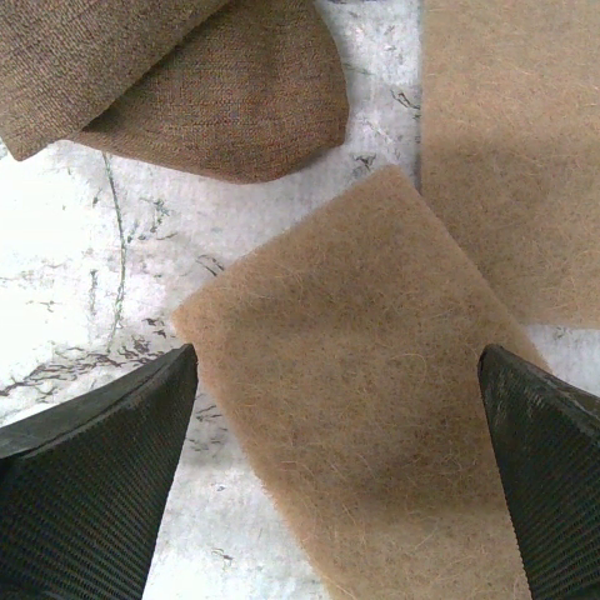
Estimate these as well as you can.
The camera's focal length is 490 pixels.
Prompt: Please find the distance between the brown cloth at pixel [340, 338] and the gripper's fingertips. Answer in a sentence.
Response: The straight-line distance between the gripper tips and the brown cloth at pixel [340, 338] is 0.019 meters.

